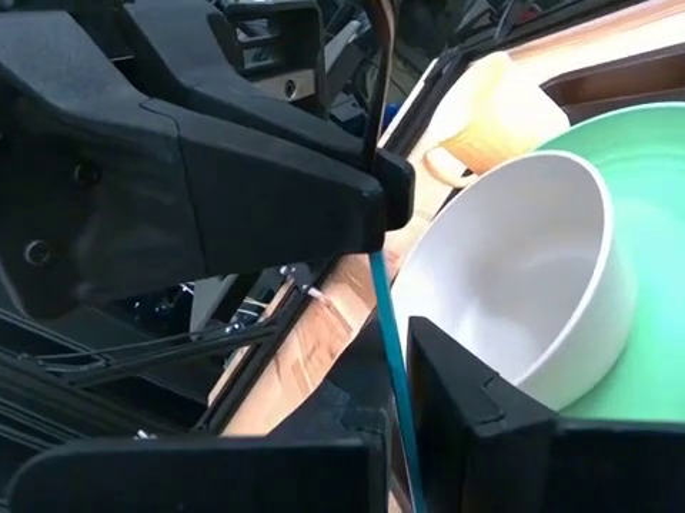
**Question:** In this image, which is closer: point (82, 287) or the white bowl at (530, 271)? Answer in a sentence.
**Answer:** I'd say point (82, 287).

**Question:** What's the spatial distance between the teal handle at (388, 342) and point (220, 147)? I need it in meters. Tell me briefly.
**Answer:** Somewhere around 0.045 m.

**Question:** What is the distance between the white bowl at (530, 271) and point (647, 126), measured point to point? I need it in meters. Answer in a sentence.
**Answer:** I get 0.105 m.

**Question:** Could you estimate how far point (668, 60) is from the camera? I need it in meters. Tell me briefly.
**Answer:** Looks like 0.305 m.

**Question:** Tell me the distance from the viewpoint to point (605, 59). I need it in meters. Tell me briefly.
**Answer:** Somewhere near 0.390 m.

